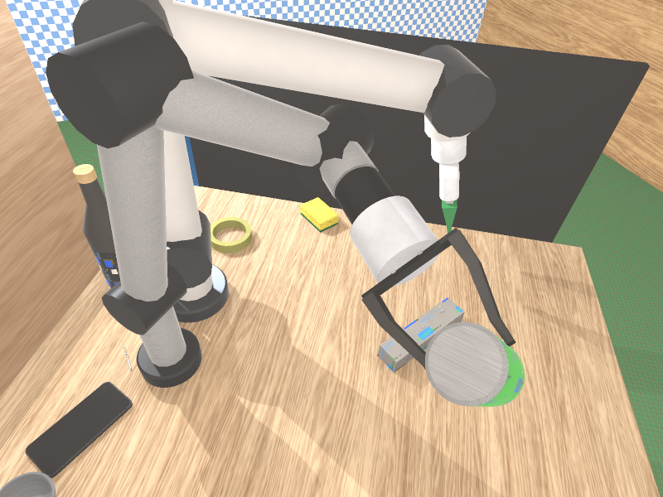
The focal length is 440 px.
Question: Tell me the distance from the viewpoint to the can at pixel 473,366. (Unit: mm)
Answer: 346

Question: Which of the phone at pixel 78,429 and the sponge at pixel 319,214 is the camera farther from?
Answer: sponge

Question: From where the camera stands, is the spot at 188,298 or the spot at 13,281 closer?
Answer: spot at 188,298

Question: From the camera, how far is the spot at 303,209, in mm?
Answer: 1083

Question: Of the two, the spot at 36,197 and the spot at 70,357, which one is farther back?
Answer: spot at 36,197

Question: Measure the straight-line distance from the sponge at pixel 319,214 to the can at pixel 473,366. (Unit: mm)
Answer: 752

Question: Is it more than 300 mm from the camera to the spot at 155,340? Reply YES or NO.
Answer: YES

